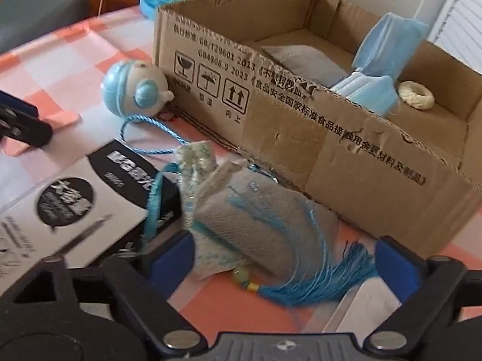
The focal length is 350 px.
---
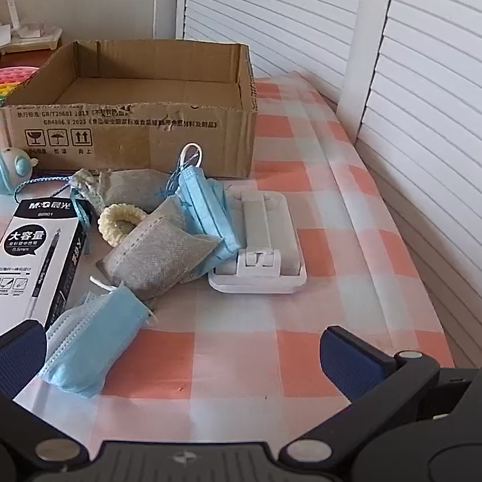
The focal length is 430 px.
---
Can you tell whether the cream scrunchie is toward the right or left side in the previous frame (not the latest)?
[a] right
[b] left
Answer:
a
